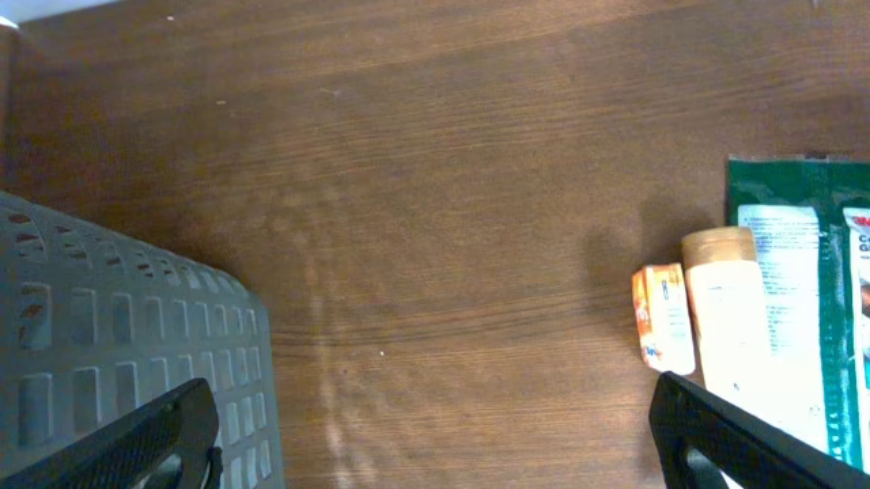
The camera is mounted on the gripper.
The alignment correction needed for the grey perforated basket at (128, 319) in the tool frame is 6.1 inches left and 2.3 inches down.
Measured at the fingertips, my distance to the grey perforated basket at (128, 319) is 7.9 inches.
